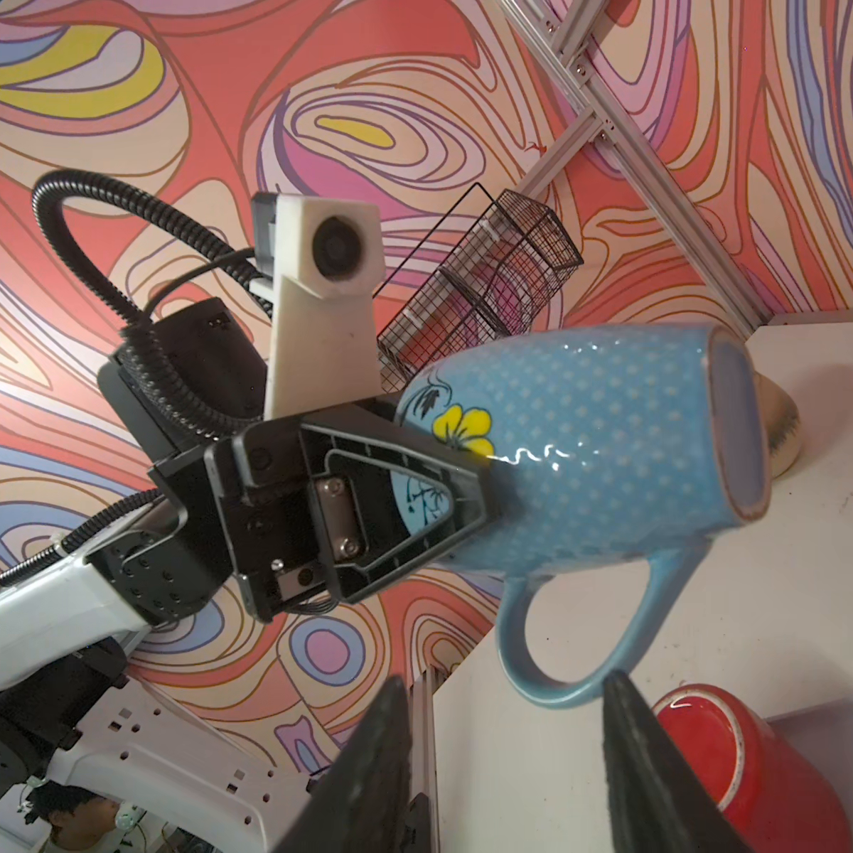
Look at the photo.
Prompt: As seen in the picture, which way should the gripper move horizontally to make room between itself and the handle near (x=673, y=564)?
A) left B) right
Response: A

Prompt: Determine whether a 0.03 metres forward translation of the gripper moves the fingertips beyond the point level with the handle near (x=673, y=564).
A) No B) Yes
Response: A

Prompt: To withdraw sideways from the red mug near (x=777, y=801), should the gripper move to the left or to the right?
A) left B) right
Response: A

